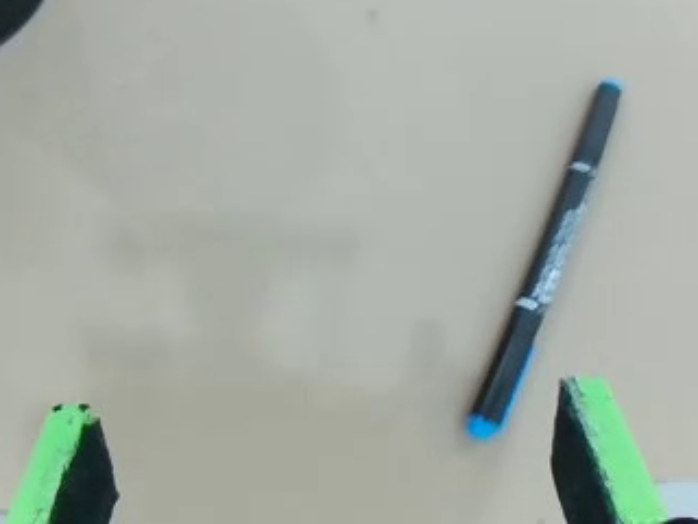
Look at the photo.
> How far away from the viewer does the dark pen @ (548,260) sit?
26.2 cm.
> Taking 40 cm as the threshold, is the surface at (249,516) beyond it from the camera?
No.
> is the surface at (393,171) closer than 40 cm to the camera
Yes.
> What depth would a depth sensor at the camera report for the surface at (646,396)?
27.4 cm.
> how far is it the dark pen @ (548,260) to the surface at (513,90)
6.1 cm.
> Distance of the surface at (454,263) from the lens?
26.4 cm.
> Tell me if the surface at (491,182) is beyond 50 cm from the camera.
No.
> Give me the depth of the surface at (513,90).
27.1 cm.
